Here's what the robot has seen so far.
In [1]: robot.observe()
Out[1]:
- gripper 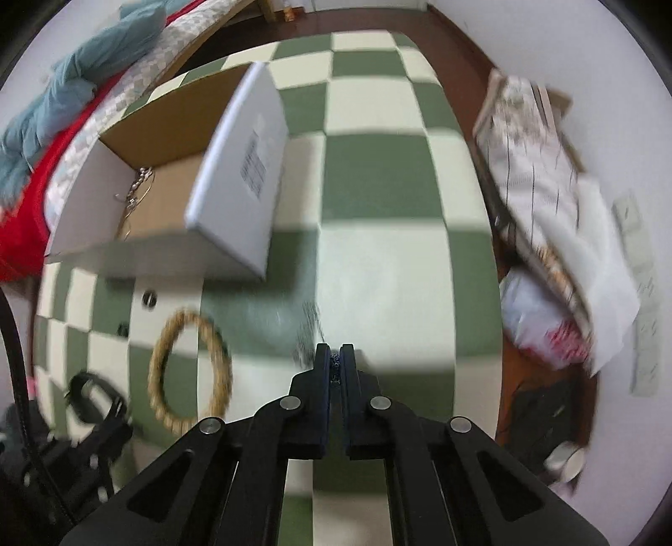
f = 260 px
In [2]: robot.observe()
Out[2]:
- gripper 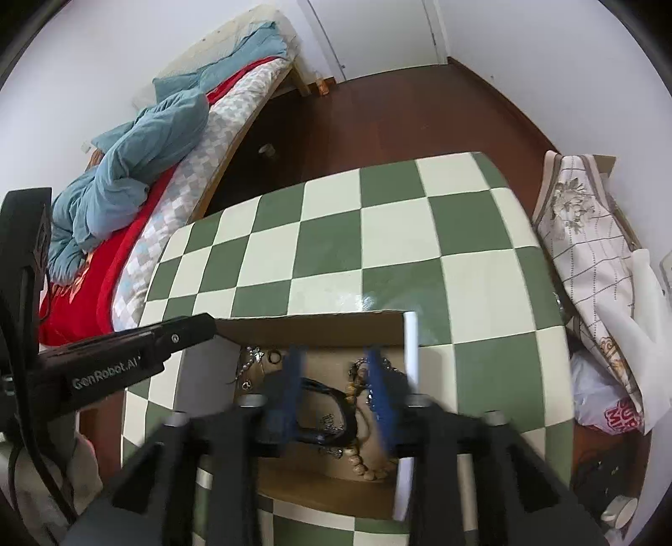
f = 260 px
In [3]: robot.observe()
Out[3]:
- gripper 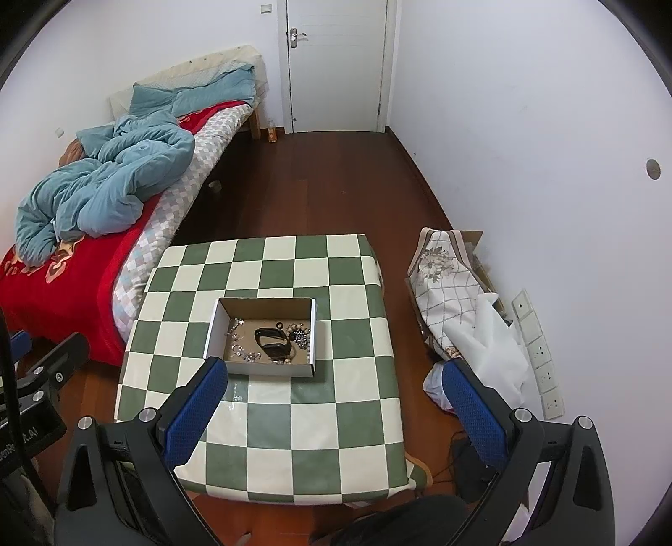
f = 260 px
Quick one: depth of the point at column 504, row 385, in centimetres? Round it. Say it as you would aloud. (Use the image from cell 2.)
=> Sixteen centimetres.
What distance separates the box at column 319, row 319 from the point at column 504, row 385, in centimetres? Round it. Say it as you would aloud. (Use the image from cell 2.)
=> Fifteen centimetres.
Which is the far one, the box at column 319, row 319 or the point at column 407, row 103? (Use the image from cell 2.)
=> The point at column 407, row 103.
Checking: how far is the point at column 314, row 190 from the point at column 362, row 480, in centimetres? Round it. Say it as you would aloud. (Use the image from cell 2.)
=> Thirty-three centimetres.
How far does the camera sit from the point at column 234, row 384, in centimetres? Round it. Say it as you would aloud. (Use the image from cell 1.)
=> Fourteen centimetres.
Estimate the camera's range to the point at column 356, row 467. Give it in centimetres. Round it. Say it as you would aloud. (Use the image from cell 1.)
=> Twelve centimetres.
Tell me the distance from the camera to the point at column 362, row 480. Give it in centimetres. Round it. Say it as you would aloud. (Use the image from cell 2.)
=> Sixteen centimetres.
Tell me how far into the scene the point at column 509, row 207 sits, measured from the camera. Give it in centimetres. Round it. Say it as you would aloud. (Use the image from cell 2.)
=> Twenty-two centimetres.
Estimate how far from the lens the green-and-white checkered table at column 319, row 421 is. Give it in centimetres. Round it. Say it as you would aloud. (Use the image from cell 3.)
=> Thirty-eight centimetres.
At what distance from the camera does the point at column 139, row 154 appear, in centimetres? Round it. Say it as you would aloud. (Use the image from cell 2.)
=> Forty centimetres.
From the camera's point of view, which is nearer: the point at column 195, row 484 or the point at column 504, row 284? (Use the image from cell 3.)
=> The point at column 195, row 484.
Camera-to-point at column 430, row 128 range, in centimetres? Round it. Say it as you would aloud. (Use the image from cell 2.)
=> Ninety-nine centimetres.
